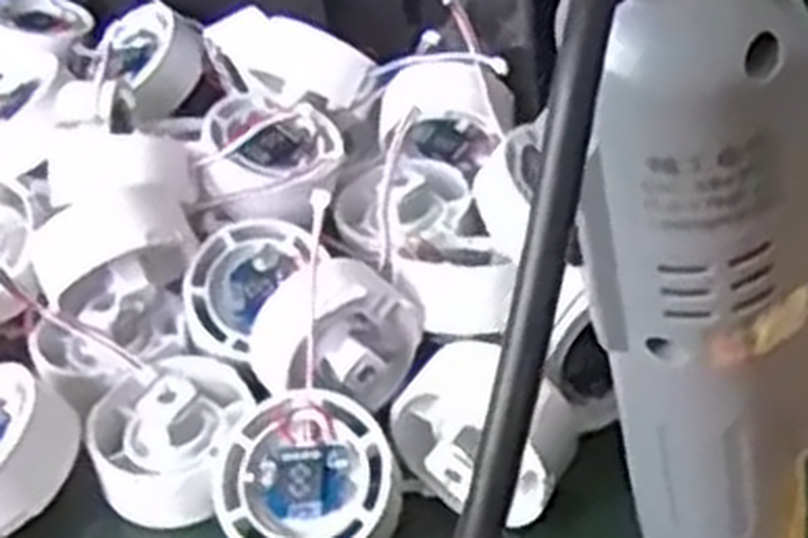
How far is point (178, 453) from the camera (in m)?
0.436
